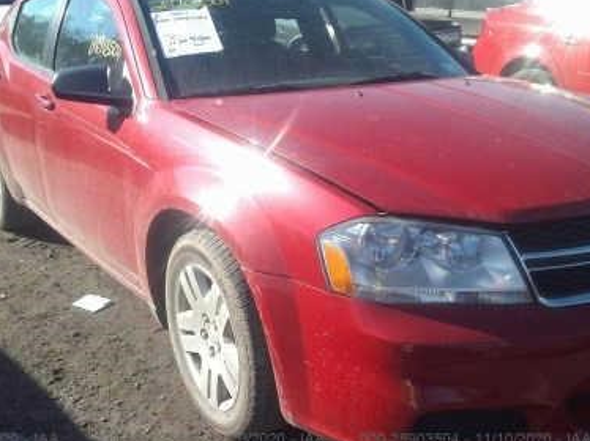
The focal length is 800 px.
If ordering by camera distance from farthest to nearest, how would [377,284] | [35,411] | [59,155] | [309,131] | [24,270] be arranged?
[24,270], [59,155], [35,411], [309,131], [377,284]

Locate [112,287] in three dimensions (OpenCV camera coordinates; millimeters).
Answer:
(-966, 359, 4337)

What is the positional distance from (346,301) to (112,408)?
4.52 feet

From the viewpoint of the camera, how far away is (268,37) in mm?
3442

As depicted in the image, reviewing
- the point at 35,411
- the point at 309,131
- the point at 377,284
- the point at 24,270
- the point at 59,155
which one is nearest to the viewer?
the point at 377,284

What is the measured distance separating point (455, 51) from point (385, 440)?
2.36m

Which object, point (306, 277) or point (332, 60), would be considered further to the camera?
point (332, 60)

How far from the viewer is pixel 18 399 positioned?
325cm

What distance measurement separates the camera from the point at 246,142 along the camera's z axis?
2652 millimetres

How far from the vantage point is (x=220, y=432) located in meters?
2.83

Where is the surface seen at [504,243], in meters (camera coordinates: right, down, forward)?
(0.58, 0.06, 2.18)

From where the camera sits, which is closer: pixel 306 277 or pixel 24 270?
pixel 306 277

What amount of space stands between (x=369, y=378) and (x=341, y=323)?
0.56 ft

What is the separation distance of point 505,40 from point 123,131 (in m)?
4.87

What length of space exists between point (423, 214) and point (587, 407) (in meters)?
0.75

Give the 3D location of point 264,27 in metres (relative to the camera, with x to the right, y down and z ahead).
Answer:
(-0.13, -0.82, 3.47)

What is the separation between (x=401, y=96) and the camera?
3129mm

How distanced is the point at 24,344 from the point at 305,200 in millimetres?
1977

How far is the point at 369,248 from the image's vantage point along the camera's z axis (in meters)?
2.20

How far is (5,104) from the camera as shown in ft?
14.9

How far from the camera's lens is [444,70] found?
3.68 metres

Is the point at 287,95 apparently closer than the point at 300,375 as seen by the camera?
No

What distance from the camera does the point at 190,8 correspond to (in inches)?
135
